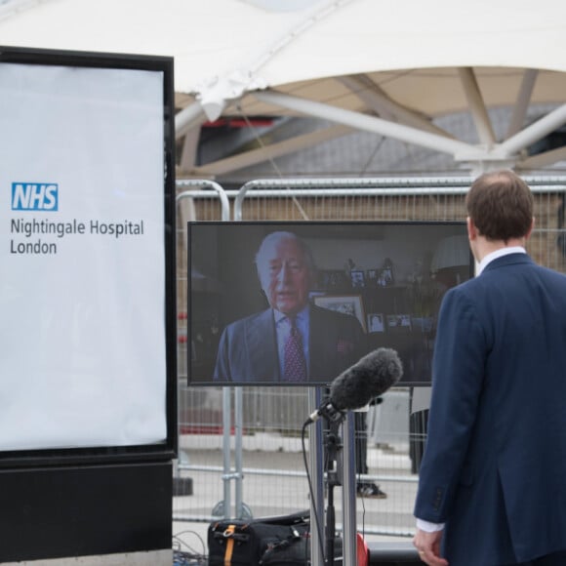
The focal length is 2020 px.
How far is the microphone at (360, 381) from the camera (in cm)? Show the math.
Opposite edges: (306, 423), (398, 354)
Physical size parallel to the image plane ≈ 43.5 cm
Size in the image = √((398 − 306)² + (423 − 354)²) = 115 px
Distance from the camera = focal length × physical size / size in the image = 2020 × 43.5 / 115 = 764.1 cm
